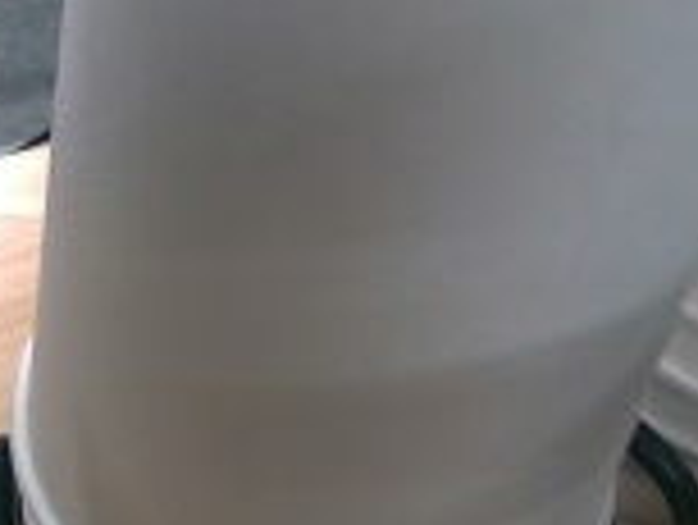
Prompt: Which is closer to where the photo was taken from, the point at <285, 253> or the point at <11, 93>?
Response: point at <285, 253>

Prompt: Which is closer to where the photo was taken from, the point at <212, 111> or the point at <34, 116>?
Response: point at <212, 111>

Prompt: For this image, determine the depth of the point at <463, 111>. I need it in centimeters. Digits only.
Response: 7.8

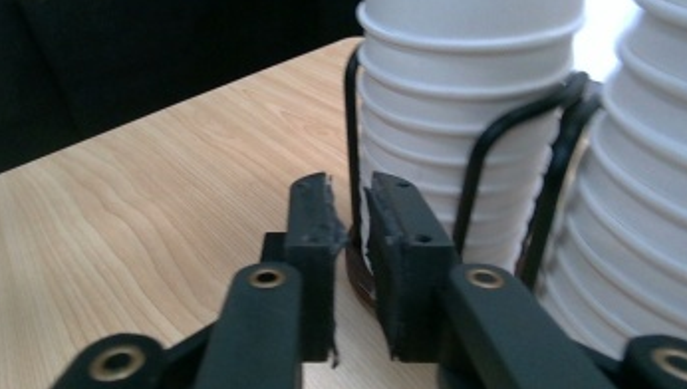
Prompt: Which is closer to where the photo was taken from, the point at <66, 96> or the point at <300, 159>?
Response: point at <300, 159>

Prompt: Which is closer to where the photo was taken from, the point at <638, 189> or the point at <554, 253>?
Response: point at <638, 189>

Prompt: For this image, determine the depth of the point at <36, 243>. I need it in centimeters. Digits only.
Response: 29.4

